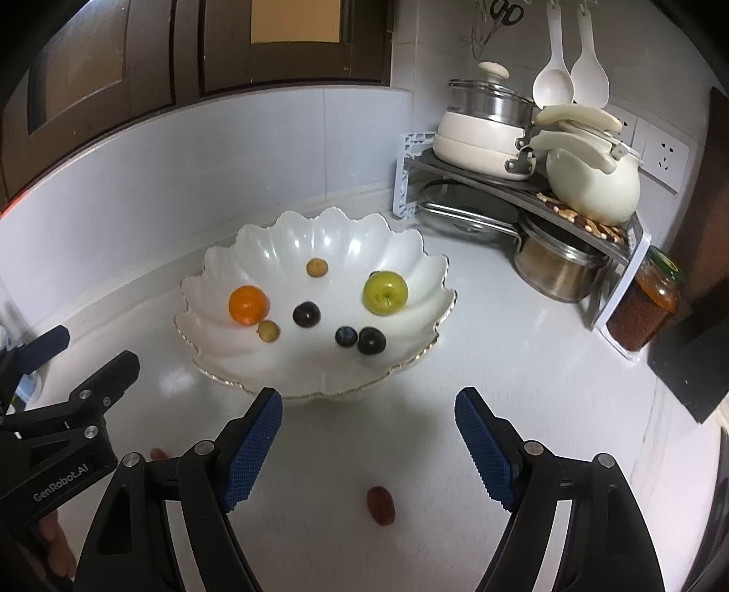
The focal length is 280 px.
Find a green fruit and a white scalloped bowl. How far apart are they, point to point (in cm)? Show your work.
Green fruit: at (386, 293), depth ≈ 28.6 cm
White scalloped bowl: at (200, 292), depth ≈ 26.5 cm
Offset across the image ≈ 20.0 cm
Depth offset = 28.6 - 26.5 = 2.1 cm
Total distance = sqrt(offset across the image^2 + depth offset^2) = sqrt(20.0^2 + 2.1^2) = 20.1 cm
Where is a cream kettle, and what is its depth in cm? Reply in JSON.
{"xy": [592, 187], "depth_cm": 24.4}
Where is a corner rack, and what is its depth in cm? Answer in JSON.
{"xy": [587, 237], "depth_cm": 26.0}
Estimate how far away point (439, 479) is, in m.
0.192
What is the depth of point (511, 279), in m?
0.391
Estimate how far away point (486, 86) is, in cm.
27.5
